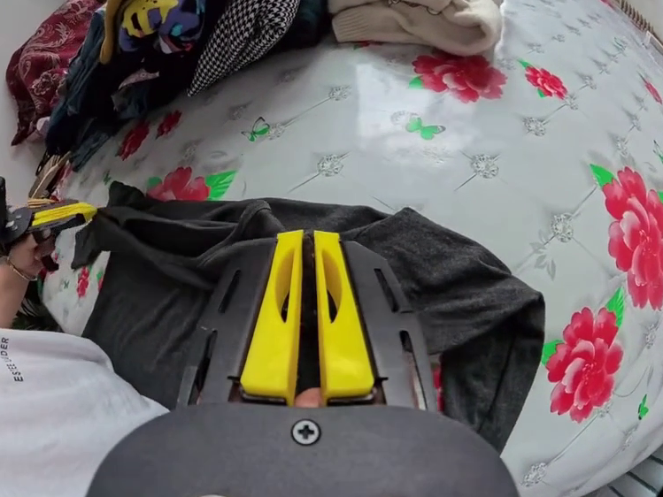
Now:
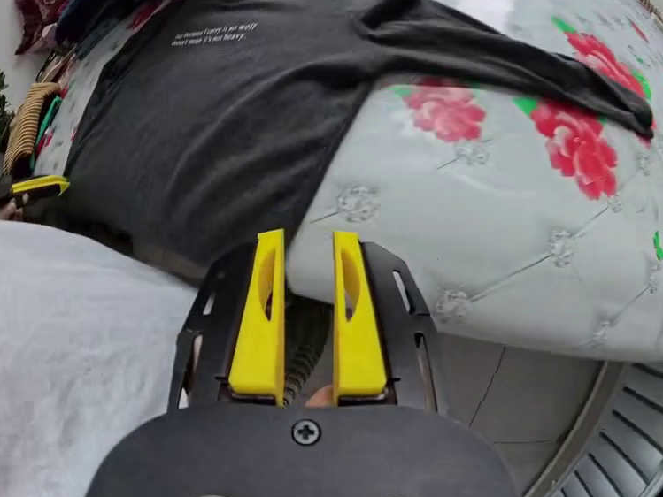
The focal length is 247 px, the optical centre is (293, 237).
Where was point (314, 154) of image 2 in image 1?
hidden
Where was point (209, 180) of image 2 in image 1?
hidden
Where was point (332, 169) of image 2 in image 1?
hidden
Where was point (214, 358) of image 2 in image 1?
on the gripper
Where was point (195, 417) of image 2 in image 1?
on the gripper
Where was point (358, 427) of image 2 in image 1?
on the gripper
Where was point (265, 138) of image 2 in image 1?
hidden
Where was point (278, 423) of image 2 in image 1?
on the gripper
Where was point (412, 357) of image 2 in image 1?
on the gripper
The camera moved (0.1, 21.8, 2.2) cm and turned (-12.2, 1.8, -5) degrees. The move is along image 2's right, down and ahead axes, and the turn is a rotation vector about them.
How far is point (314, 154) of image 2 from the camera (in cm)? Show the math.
Match in image 1: hidden, so can't triangulate
Estimated depth ≈ 20.1 cm
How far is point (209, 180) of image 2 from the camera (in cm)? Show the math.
Match in image 1: hidden, so can't triangulate
Estimated depth ≈ 23.0 cm
